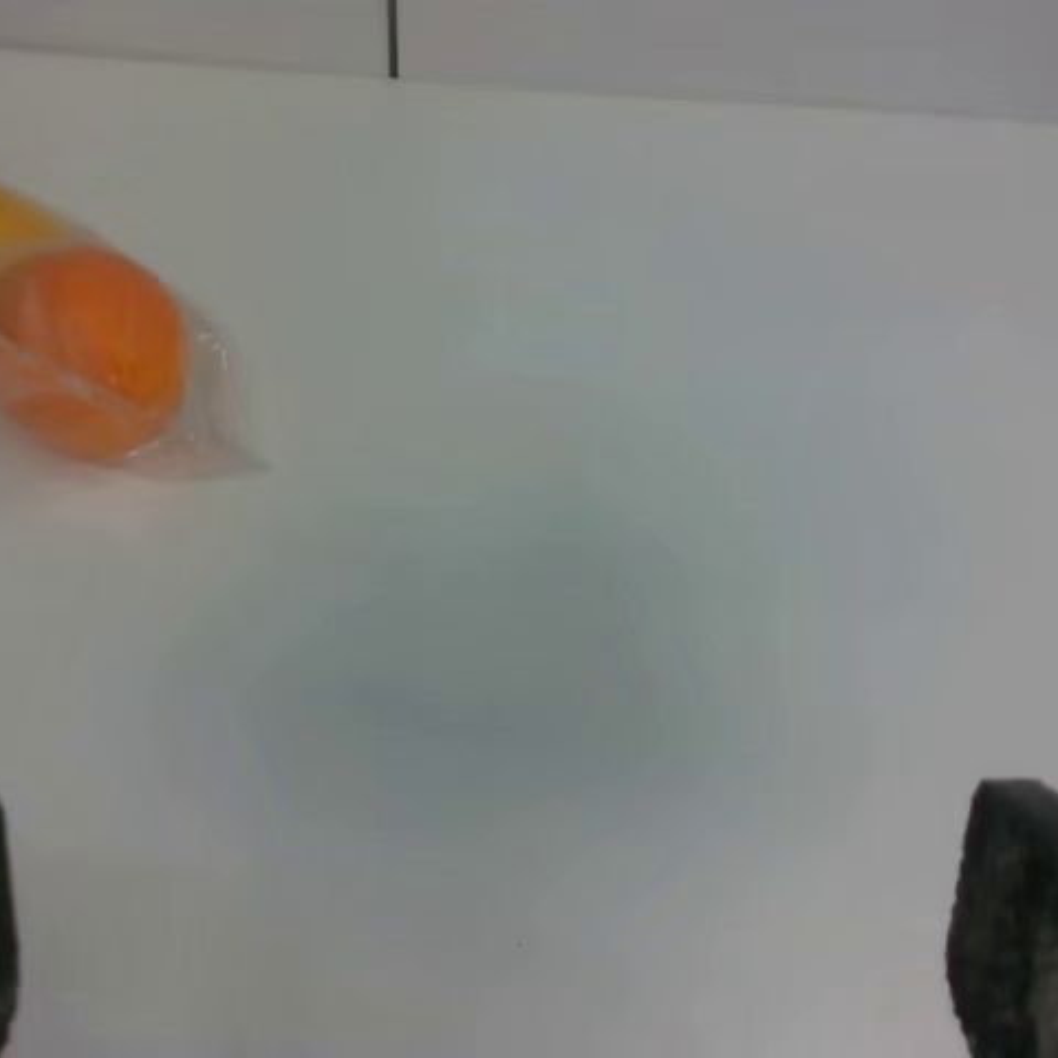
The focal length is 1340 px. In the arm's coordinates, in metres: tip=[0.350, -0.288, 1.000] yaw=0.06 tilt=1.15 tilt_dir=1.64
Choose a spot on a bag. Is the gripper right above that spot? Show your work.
Bag: pixel (3, 309)
Spot straight below the gripper: below the image
Offset right in the image ≈ -0.151 m
Offset up in the image ≈ 0.332 m
Image right, in the arm's axes = (cos(yaw), sin(yaw)) = (cos(0.06), sin(0.06)) = (0.998, 0.060)
Image up, in the arm's axes = (-sin(yaw), cos(yaw)) = (-0.060, 0.998)
Move = offset right × image right + offset up × image up = -0.151 × (0.998, 0.060) + 0.332 × (-0.060, 0.998) = (-0.171, 0.322) m
Target = tip + move = (0.350, -0.288) + (-0.171, 0.322) = (0.179, 0.034) m
Length of the move = √((-0.171)² + 0.322²) = 0.365 m
Lined up (within 0.02 m)? 0.365 ≥ 0.02, so no
